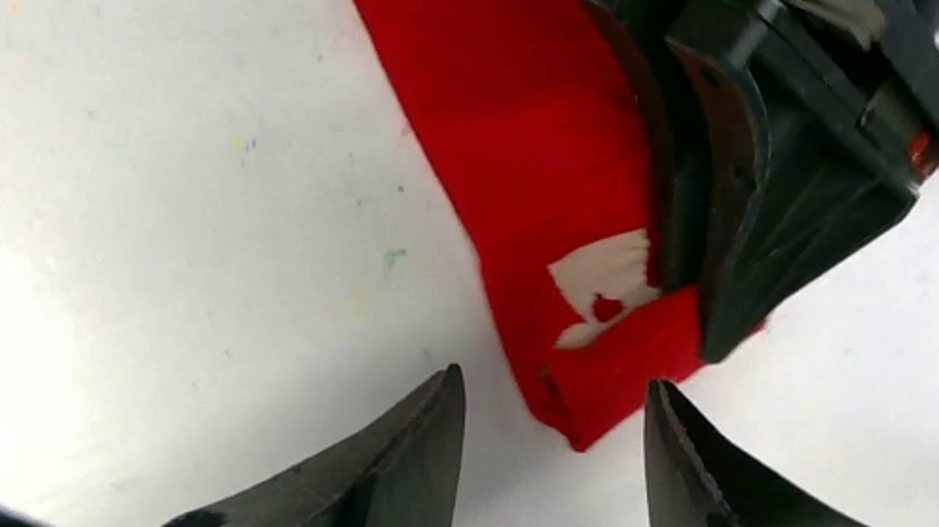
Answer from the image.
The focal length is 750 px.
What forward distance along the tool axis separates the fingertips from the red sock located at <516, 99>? roughly 11.3cm
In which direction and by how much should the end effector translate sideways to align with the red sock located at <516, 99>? left 1.6cm
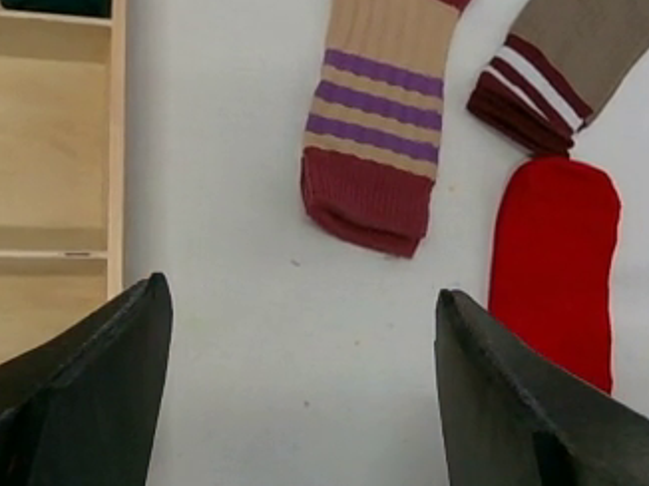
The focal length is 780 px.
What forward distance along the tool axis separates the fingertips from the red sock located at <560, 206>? roughly 22.2cm
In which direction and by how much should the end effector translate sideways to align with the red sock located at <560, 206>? right 14.0cm
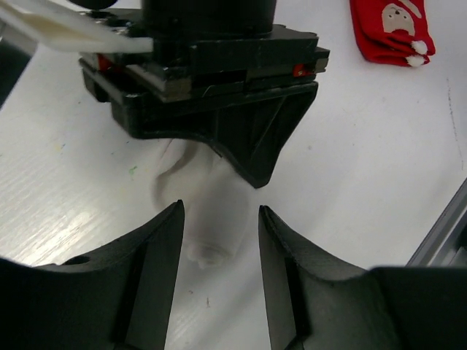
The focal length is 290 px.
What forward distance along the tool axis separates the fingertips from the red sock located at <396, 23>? roughly 21.2cm
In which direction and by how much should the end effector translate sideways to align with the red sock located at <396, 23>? right 16.3cm
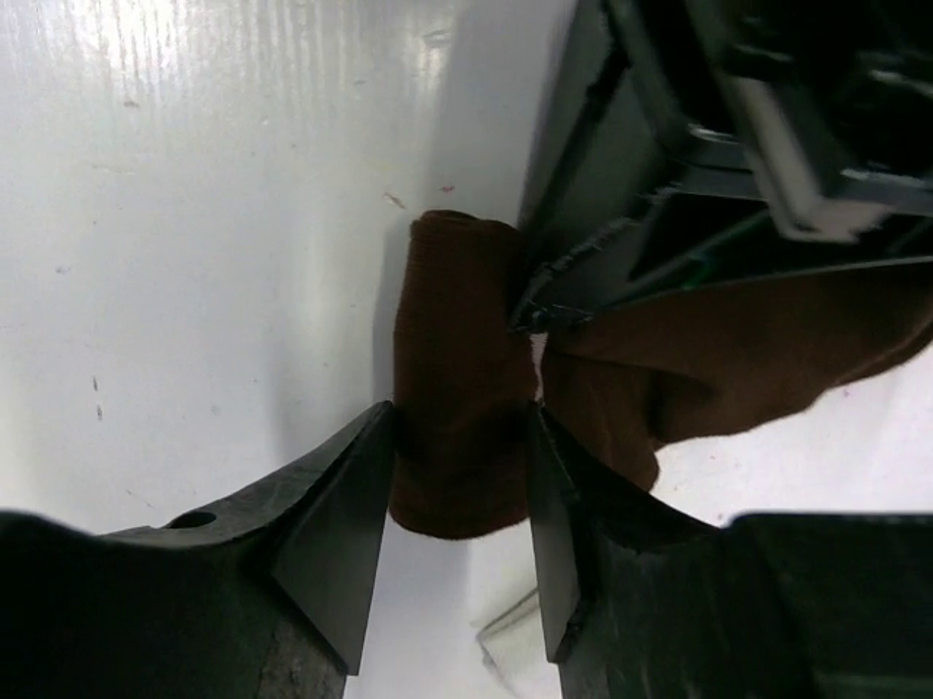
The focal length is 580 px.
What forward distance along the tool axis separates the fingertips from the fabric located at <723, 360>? roughly 3.0cm
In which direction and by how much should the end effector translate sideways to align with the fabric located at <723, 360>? right 8.1cm
